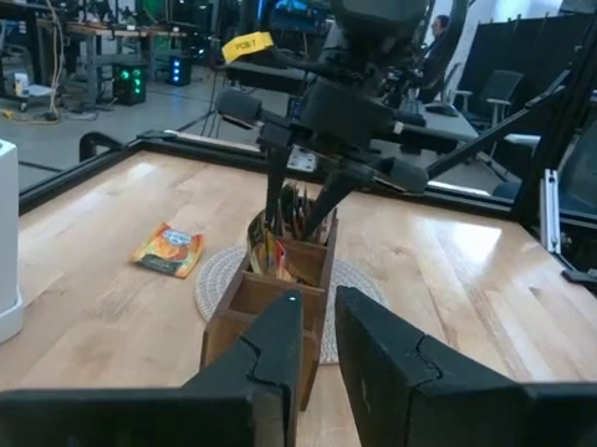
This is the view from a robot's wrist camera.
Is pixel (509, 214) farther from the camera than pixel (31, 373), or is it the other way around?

pixel (509, 214)

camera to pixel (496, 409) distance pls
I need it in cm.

4.1

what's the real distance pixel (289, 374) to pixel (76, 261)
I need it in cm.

39.9

